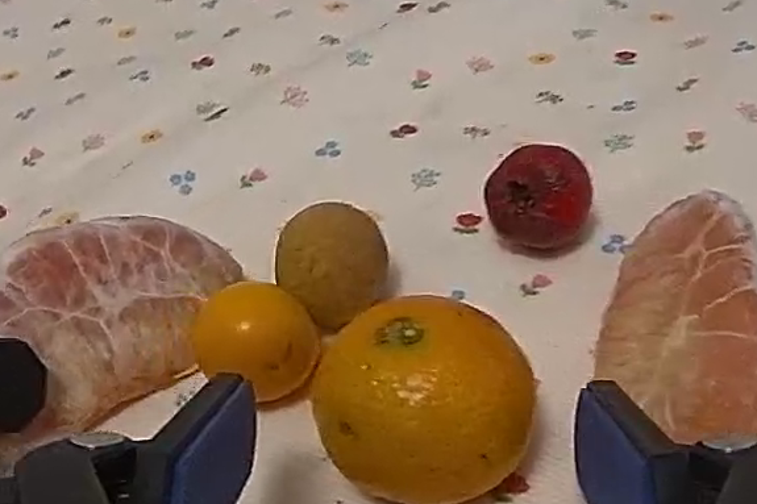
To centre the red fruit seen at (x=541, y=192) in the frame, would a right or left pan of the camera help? right
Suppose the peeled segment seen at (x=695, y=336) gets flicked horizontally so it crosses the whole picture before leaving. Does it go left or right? left
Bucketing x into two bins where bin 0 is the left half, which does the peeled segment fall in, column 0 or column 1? column 1
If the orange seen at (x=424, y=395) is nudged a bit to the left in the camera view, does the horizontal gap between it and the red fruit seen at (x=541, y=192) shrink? no
